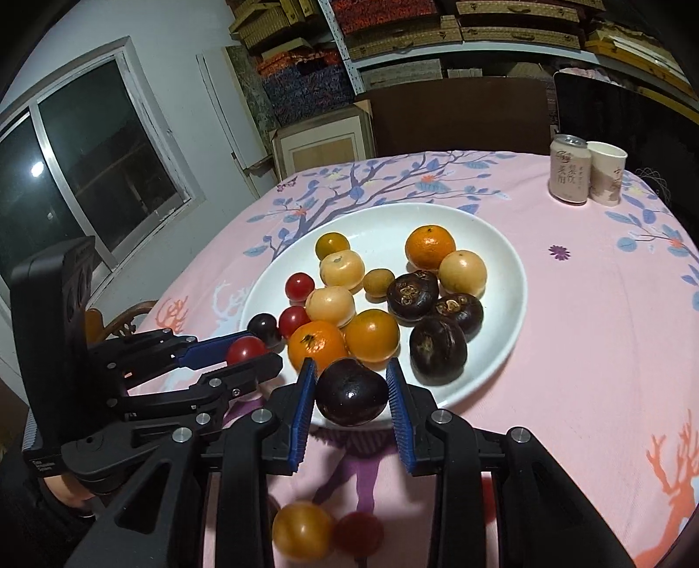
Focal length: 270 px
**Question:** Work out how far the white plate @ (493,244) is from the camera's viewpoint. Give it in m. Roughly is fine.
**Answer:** That's 0.22 m.

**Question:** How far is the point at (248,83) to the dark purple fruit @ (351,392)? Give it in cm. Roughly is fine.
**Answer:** Looks like 180 cm.

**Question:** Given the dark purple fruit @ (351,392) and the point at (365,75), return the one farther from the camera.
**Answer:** the point at (365,75)

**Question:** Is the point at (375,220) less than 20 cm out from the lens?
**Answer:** No

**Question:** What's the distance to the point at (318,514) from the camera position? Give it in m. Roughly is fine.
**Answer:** About 0.12 m from the camera.

